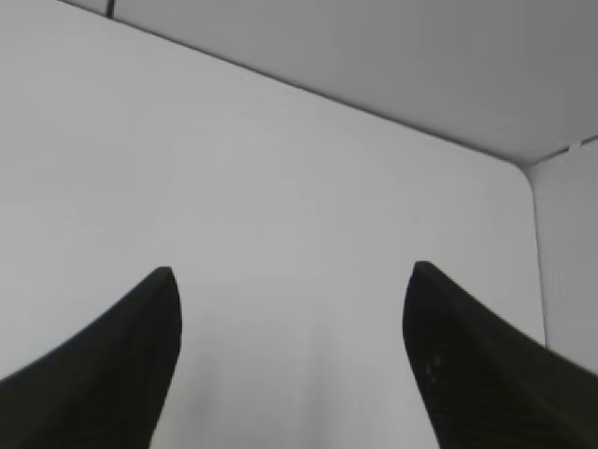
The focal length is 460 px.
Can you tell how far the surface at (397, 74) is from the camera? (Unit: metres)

About 0.338 metres.

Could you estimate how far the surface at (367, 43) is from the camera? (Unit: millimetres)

About 309 millimetres.

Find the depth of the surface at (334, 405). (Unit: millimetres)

About 303 millimetres.

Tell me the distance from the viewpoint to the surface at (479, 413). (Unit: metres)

About 0.084 metres.

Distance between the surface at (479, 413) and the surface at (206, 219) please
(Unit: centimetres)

About 23.9 centimetres.

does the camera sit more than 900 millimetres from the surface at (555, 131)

No.

